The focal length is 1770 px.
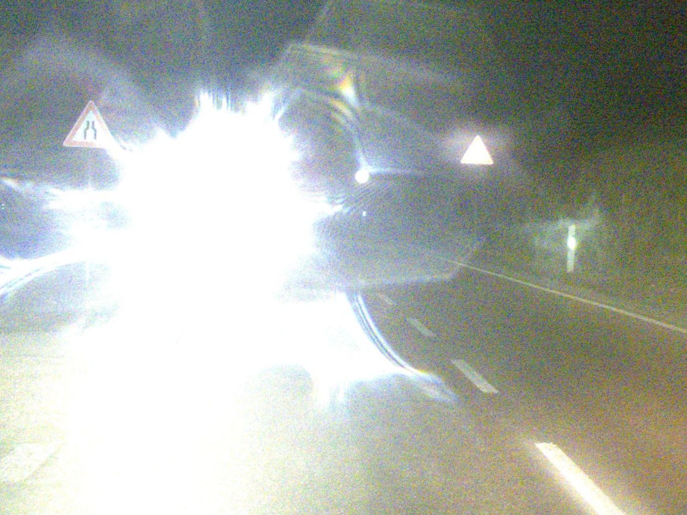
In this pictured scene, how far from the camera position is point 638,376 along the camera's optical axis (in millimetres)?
15499

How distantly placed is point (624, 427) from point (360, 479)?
304cm

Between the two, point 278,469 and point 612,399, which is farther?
point 612,399

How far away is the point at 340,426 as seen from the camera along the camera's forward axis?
11858 millimetres

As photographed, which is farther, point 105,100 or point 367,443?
point 105,100

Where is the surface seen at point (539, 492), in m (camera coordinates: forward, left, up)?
(9.43, -1.04, -1.24)

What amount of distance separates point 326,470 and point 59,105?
18.8 meters

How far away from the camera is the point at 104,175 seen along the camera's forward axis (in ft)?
92.7

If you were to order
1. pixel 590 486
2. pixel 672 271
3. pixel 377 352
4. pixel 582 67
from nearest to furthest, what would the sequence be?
pixel 590 486 < pixel 377 352 < pixel 672 271 < pixel 582 67

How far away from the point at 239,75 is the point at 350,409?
15.9 meters

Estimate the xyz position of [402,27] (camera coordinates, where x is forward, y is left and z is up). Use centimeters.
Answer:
(4652, -154, 601)

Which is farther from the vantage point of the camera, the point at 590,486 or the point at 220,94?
the point at 220,94

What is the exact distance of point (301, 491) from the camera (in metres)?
9.31

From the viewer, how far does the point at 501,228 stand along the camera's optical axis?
4665 cm

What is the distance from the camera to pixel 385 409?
42.7 ft

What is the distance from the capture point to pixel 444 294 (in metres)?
46.7

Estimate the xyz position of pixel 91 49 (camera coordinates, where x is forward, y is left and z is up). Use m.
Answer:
(28.11, 3.99, 3.26)

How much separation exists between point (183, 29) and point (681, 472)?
1921cm

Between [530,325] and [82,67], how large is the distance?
21.1 metres

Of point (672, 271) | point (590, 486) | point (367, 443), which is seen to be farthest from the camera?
point (672, 271)

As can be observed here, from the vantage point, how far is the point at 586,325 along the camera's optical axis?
46456 mm

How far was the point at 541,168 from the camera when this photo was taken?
153ft

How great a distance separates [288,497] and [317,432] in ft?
8.42
